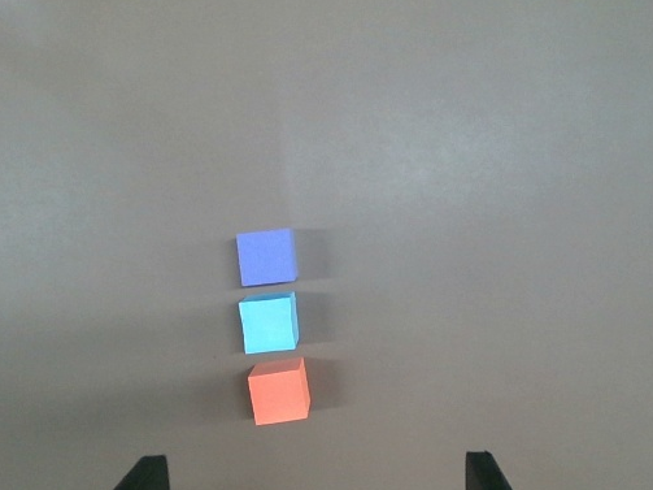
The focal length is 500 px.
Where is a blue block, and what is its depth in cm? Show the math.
Pixel: (268, 315)
Edges: (266, 294), (272, 351)
Apparent span = sqrt((272 - 266)^2 + (351 - 294)^2) = 57 px
True span: about 6.9 cm
Distance = focal length * true span / apparent span = 500 * 6.9 / 57 = 60.5 cm
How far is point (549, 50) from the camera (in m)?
0.606
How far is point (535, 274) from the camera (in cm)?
64.0
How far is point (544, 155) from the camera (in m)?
0.622
